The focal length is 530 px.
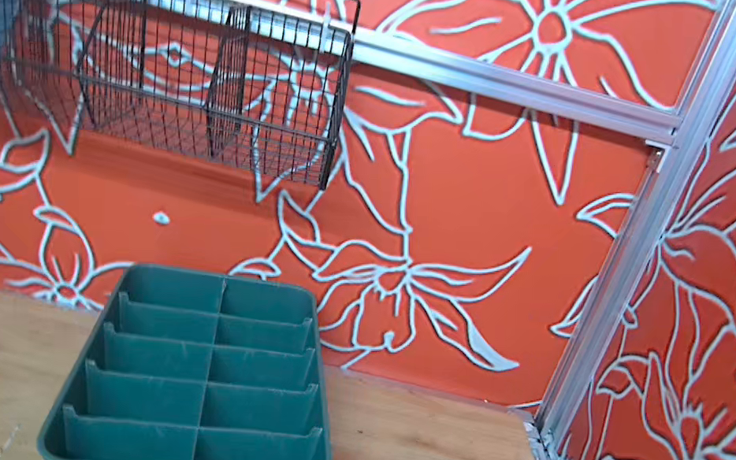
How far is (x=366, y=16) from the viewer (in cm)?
58.0

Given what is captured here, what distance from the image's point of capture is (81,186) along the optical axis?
0.665m

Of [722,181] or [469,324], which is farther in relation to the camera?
[469,324]

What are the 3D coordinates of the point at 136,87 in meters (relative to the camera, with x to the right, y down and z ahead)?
(-0.262, -0.150, 0.605)

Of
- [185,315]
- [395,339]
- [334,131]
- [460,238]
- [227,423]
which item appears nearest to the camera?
[227,423]

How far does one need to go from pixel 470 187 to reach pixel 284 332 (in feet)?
0.921

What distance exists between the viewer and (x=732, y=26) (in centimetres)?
55.4

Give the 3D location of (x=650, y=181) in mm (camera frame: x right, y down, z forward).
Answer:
(329, -52, 623)

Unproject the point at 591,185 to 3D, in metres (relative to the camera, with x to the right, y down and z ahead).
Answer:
(0.268, -0.049, 0.642)

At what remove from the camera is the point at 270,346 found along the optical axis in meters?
0.642

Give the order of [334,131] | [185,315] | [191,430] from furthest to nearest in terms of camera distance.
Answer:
[185,315]
[334,131]
[191,430]

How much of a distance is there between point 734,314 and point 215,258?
578 mm

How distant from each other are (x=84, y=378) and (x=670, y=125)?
0.654m

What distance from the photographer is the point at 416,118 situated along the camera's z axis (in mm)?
621

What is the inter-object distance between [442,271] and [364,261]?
0.335ft

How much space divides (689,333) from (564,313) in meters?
0.176

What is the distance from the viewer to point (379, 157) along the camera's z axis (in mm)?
640

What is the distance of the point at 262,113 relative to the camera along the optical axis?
0.623 m

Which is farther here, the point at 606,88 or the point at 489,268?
the point at 489,268

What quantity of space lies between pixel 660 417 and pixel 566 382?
16.6cm

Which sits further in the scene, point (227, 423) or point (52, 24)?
point (52, 24)

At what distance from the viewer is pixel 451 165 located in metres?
0.639

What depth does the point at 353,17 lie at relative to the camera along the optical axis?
579 mm
